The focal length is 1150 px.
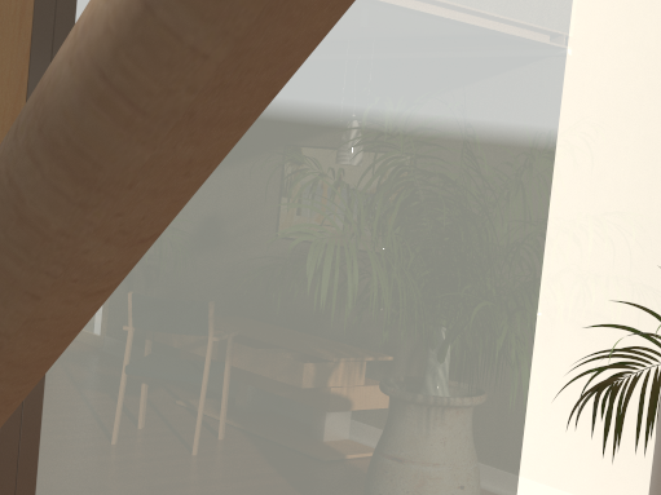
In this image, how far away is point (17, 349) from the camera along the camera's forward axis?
28cm

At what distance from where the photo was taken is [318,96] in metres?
3.13

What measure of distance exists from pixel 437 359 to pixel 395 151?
2.20ft

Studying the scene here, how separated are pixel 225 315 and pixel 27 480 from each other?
2.09ft

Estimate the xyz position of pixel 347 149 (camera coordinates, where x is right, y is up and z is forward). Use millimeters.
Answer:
(48, 273, 3209)

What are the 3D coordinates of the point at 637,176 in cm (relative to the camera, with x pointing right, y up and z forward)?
(110, 26, 404)

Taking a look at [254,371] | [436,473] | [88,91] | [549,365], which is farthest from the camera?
[549,365]

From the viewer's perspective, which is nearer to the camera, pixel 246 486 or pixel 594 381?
pixel 246 486

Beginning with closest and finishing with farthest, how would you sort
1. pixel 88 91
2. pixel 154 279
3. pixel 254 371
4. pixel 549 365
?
pixel 88 91, pixel 154 279, pixel 254 371, pixel 549 365

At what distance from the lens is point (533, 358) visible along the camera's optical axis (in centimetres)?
380

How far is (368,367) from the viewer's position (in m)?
3.34

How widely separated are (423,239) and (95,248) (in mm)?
3191

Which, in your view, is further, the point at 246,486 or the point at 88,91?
the point at 246,486

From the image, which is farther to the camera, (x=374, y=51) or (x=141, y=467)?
(x=374, y=51)

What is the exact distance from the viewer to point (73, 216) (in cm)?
25

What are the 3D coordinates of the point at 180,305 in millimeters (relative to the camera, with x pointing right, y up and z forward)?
(-376, -147, 2929)

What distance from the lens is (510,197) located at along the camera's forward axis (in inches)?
143

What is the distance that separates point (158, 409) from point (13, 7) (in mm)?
1025

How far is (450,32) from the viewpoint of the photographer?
3404 millimetres

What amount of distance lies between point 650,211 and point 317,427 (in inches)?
63.5

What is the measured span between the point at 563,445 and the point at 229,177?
66.4 inches

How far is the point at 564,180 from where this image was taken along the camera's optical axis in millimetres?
3798

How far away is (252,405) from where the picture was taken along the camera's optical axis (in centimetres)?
310
